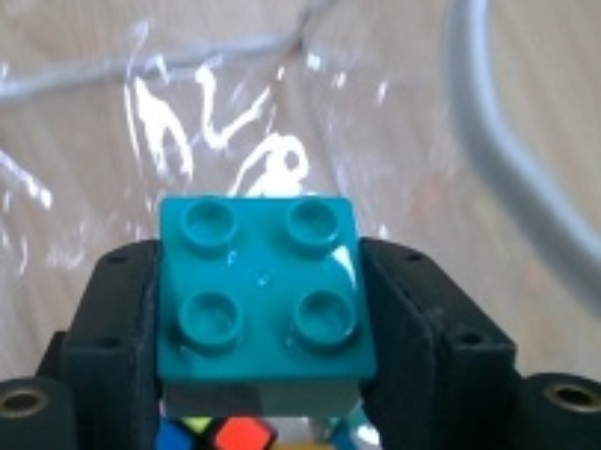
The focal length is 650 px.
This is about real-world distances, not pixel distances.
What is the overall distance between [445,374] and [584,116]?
33.2 cm

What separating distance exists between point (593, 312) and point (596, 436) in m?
0.293

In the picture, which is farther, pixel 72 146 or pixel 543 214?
pixel 543 214

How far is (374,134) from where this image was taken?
1.064ft

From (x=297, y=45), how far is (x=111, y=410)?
0.279 m

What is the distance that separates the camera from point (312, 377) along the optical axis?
0.296 feet

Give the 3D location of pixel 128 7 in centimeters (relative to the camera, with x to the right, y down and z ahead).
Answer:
(-8.2, -10.4, 30.2)

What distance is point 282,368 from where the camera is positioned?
0.090 meters

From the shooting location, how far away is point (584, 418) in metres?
0.067

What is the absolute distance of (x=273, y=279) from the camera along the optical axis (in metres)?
0.099

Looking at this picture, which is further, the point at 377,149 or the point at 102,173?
the point at 377,149

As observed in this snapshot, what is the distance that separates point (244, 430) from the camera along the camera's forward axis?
205 mm

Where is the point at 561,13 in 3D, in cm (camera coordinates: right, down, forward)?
(14.3, -11.8, 38.6)

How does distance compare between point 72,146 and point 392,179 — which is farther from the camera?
point 392,179

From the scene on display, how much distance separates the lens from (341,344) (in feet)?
0.298

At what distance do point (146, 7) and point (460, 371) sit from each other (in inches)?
10.90

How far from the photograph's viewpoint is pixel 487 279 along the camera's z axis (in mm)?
320
